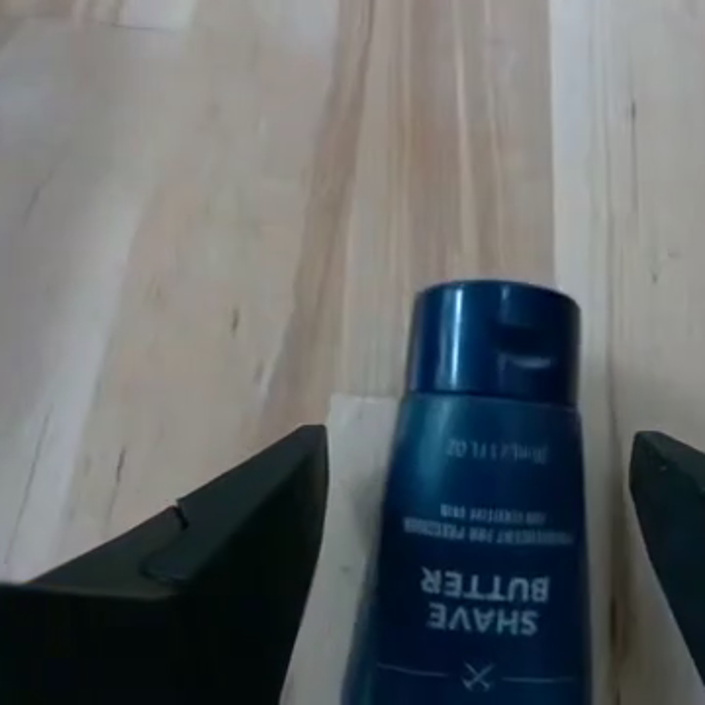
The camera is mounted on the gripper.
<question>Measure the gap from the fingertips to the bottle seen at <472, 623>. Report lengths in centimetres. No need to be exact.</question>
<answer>About 3 cm.</answer>
